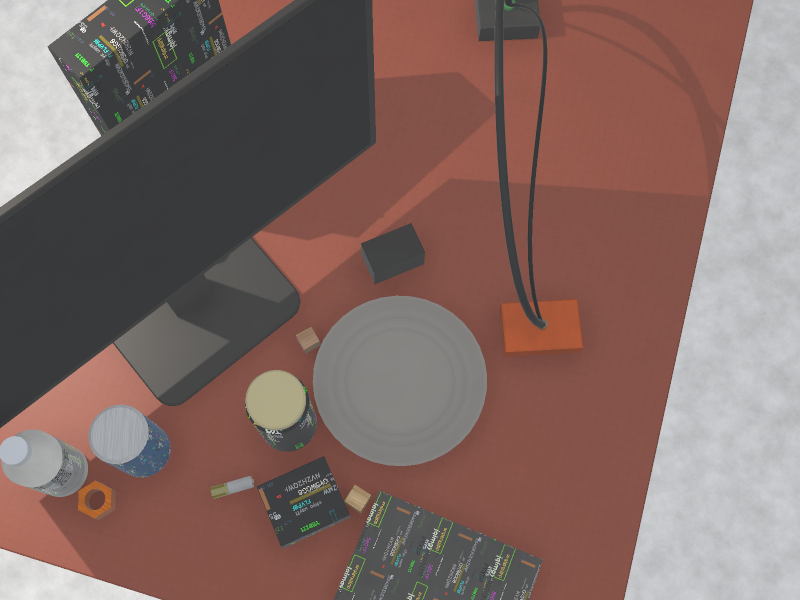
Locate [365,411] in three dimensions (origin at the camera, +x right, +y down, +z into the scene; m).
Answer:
(-0.043, 0.138, 1.195)

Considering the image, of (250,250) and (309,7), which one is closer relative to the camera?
(309,7)

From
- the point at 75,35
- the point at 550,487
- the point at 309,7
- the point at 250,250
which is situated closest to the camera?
the point at 309,7

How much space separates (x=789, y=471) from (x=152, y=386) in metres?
1.44

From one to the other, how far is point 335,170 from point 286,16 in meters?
0.35

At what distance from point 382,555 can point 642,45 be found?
0.78 m

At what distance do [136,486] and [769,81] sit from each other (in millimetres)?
1836

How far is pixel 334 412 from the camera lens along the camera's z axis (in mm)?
1184

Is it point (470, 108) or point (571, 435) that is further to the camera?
point (470, 108)

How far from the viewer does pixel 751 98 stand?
231.6 cm

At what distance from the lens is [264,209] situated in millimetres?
1122

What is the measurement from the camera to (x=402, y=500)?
1.15 meters

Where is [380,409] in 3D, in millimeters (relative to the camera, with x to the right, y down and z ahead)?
(-24, 135, 1196)

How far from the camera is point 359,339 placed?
1219mm

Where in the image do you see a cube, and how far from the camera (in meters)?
[308, 340], 1.204 meters

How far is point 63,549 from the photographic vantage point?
3.758 feet

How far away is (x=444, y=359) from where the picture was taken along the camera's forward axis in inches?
47.88

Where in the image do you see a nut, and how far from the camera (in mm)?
(89,492), 1151 mm

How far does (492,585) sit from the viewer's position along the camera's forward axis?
3.687 ft
